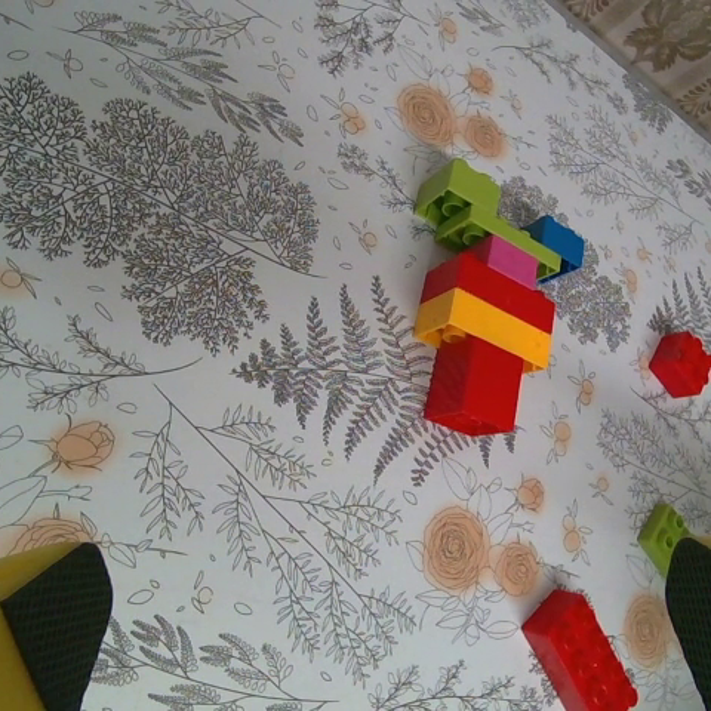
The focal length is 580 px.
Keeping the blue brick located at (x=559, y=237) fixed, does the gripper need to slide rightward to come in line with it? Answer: yes
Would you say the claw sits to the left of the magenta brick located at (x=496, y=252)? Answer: yes
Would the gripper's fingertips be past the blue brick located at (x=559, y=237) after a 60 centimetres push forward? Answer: yes
